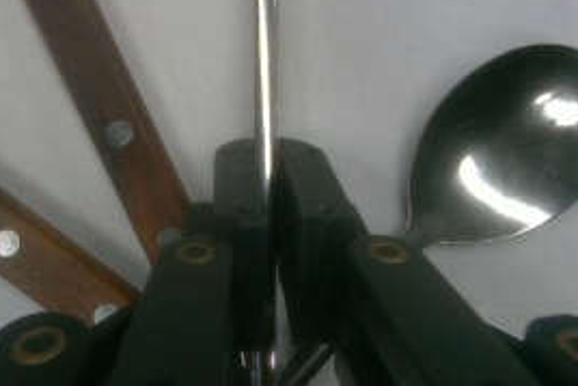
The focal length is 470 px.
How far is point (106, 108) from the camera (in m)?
0.109
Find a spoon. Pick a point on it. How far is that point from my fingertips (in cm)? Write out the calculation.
Where the fingertips would meet: at (260, 172), depth ≈ 11.2 cm
Spoon: at (525, 136), depth ≈ 10.1 cm
Ahead = object depth - fingertip depth = 10.1 - 11.2 = -1.1 cm
Right of the fingertips ≈ 5.6 cm
Down from the fingertips ≈ -0.8 cm
Straight-line distance = sqrt(ahead^2 + right^2 + down^2) = sqrt((-1.1)^2 + 5.6^2 + (-0.8)^2) = 5.8 cm
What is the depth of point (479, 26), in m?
0.118
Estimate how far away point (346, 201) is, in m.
0.076
